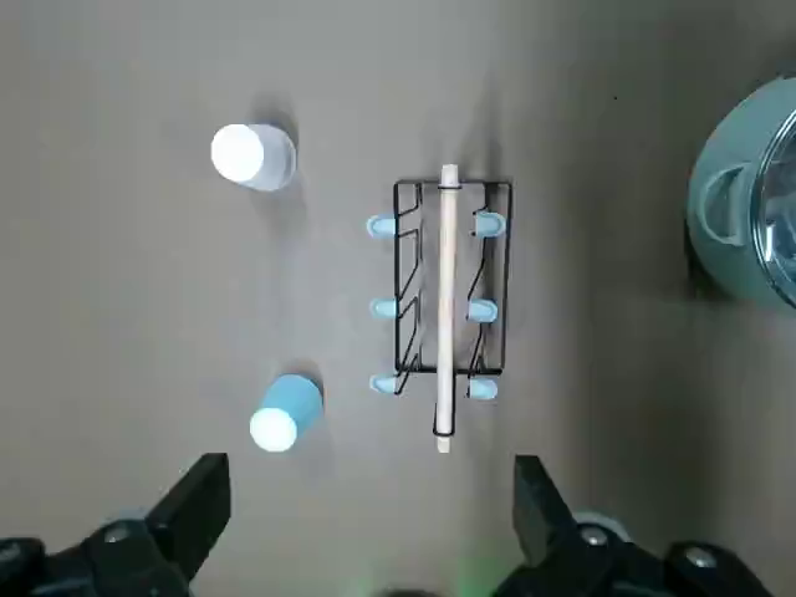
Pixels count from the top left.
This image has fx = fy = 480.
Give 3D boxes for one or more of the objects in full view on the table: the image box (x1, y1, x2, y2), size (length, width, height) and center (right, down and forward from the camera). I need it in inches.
white cup: [211, 124, 297, 192], [2.7, 2.6, 3.2], [-5.9, -6.2, 20.8] in
blue cup: [250, 374, 323, 453], [2.6, 2.6, 3.4], [-5.2, 5.2, 23.0] in

